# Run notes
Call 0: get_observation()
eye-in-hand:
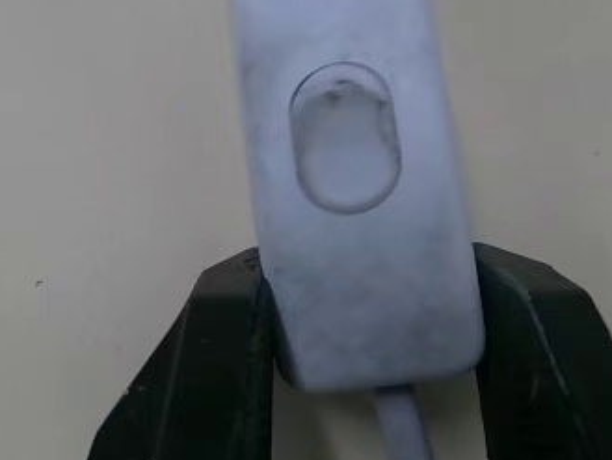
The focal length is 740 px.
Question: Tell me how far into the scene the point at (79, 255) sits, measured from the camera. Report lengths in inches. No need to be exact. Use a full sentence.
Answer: The camera is separated from the point at (79, 255) by 4 inches.

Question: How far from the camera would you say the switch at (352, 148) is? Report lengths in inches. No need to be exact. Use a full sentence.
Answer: Along the camera's viewing axis, the switch at (352, 148) is 3 inches out.

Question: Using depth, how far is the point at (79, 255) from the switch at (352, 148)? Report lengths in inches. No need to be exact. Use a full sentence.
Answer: Between the point at (79, 255) and the switch at (352, 148), the distance is 2 inches.

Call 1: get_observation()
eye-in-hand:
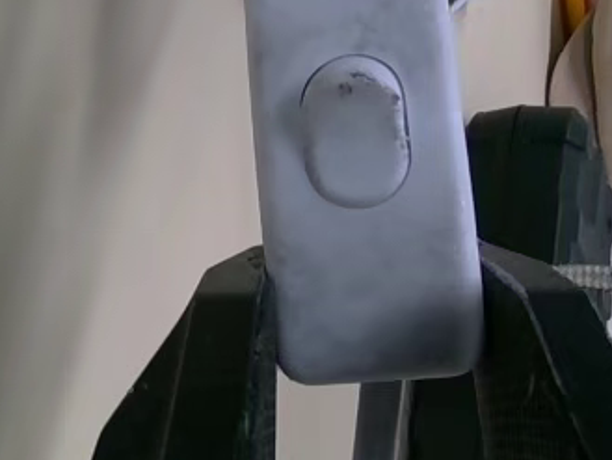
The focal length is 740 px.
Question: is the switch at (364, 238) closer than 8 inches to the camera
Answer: Yes

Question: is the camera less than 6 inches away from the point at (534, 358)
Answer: Yes

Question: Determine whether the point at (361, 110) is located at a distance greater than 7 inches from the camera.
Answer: No

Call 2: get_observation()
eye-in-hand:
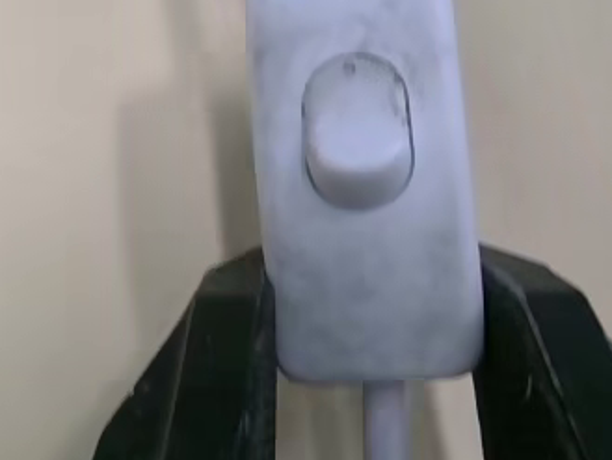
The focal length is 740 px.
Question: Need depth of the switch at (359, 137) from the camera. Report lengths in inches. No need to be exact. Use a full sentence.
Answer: In camera coordinates, the switch at (359, 137) has a depth of 3 inches.

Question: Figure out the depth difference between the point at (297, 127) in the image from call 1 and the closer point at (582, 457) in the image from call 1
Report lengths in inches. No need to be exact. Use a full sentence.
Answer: Subtracting the depth of the point at (582, 457) in the image from call 1 from that of the point at (297, 127) in the image from call 1 gives 1 inch.

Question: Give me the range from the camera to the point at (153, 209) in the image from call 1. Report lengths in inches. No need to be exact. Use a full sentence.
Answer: The camera is separated from the point at (153, 209) in the image from call 1 by 8 inches.

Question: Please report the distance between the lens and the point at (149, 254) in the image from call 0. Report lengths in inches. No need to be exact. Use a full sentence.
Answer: The image puts the point at (149, 254) in the image from call 0 at a depth of 4 inches.

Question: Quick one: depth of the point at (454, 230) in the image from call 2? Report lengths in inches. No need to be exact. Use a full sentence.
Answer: Seen from the camera, the point at (454, 230) in the image from call 2 lies at a depth of 3 inches.

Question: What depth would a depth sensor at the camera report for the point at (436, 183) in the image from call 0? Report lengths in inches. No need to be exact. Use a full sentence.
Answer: The z-distance from the camera to the point at (436, 183) in the image from call 0 is 3 inches.

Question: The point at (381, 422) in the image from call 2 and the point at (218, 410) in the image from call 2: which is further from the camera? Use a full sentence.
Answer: Between the point at (381, 422) in the image from call 2 and the point at (218, 410) in the image from call 2, the one lying at greater depth is the point at (381, 422) in the image from call 2.

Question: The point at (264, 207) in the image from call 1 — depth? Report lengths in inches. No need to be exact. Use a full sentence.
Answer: By my estimate, the point at (264, 207) in the image from call 1 is 3 inches from the camera.

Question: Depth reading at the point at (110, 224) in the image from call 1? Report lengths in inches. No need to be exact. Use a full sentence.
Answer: The camera's distance to the point at (110, 224) in the image from call 1 comes out to 7 inches.

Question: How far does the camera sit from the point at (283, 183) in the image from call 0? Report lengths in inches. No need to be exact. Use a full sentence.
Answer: From the lens, the point at (283, 183) in the image from call 0 is about 3 inches away.

